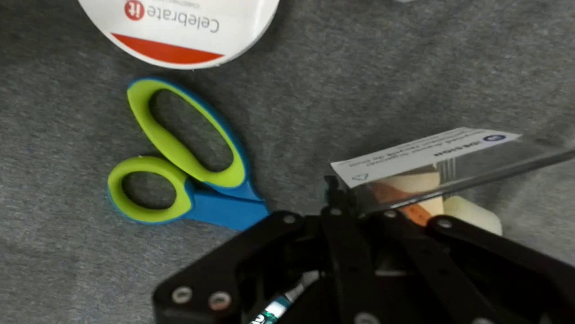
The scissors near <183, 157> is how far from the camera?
0.192m.
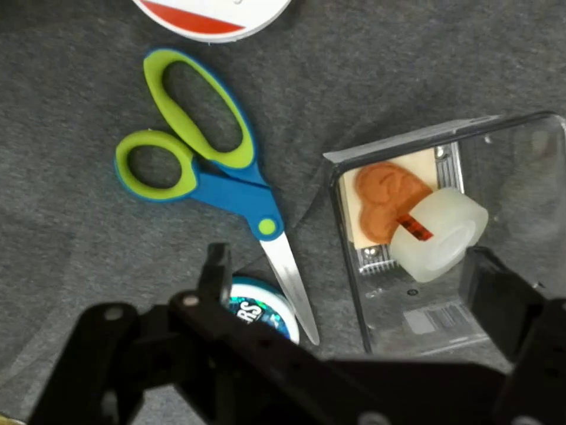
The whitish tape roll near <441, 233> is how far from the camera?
0.232m.
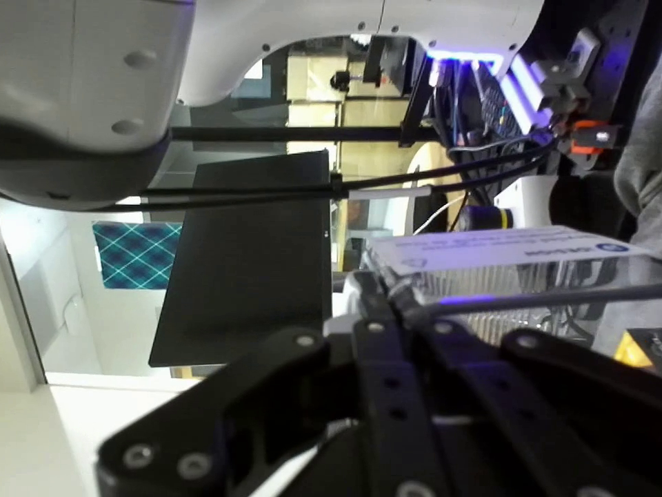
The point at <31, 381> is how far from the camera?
2.830m.
